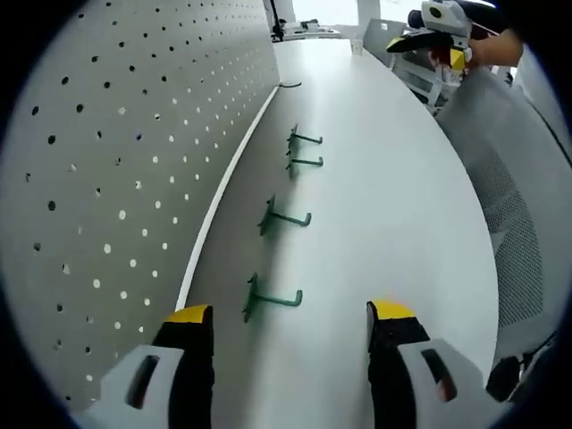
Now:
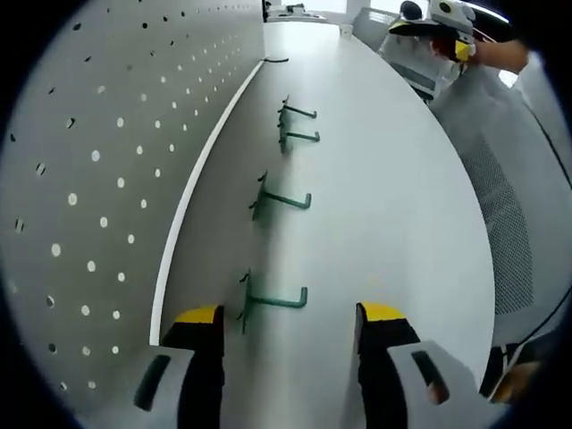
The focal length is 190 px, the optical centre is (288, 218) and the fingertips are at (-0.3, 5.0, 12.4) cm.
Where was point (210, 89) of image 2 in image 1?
[227, 123]
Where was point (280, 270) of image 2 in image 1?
[281, 275]
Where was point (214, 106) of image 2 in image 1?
[230, 139]
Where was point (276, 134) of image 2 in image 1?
[285, 161]
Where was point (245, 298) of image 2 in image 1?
[249, 295]
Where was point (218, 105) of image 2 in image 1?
[234, 137]
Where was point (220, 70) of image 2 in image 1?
[235, 105]
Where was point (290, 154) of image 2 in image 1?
[297, 178]
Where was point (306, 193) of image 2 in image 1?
[306, 212]
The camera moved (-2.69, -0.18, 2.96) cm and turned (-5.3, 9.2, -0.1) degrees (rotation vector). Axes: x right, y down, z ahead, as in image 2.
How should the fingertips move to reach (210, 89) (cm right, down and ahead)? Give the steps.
Match in image 1: (227, 123)
Lens distortion: too large to triangulate
Estimated depth ≈ 15.9 cm
Right of the camera ≈ -8.5 cm
Down from the camera ≈ -14.1 cm
Offset = (right, down, depth) - fingertips = (-8.5, -14.1, 15.9) - (-0.3, 5.0, 12.4) = (-8.2, -19.1, 3.5) cm
Between the fingers? no
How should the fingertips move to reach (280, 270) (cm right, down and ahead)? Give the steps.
Match in image 1: (281, 275)
Lens distortion: small
Without the rotation = (281, 275) rotated by (5.3, -9.2, 0.1) degrees = (250, 257)
Parallax in x = 250 - 280 = -30 px
Pixels from centre = 250 - 288 = -38 px
Depth = (focal length · move right - pixels from centre · move ahead) / parallax = (190 · (-2.69) - (-38) · 2.96) / (-30) = (-511.1 - (-112.48)) / (-30) = -398.62 / (-30) = 13.3 cm
Right of the camera = (x - centre x) · depth / focal length = (280 - 288) · 13.3 / 190 = -0.6 cm
Down from the camera = (y - centre y) · depth / focal length = (270 - 218) · 13.3 / 190 = 3.6 cm
Offset = (right, down, depth) - fingertips = (-0.6, 3.6, 13.3) - (-0.3, 5.0, 12.4) = (-0.3, -1.4, 0.9) cm
Between the fingers? maybe
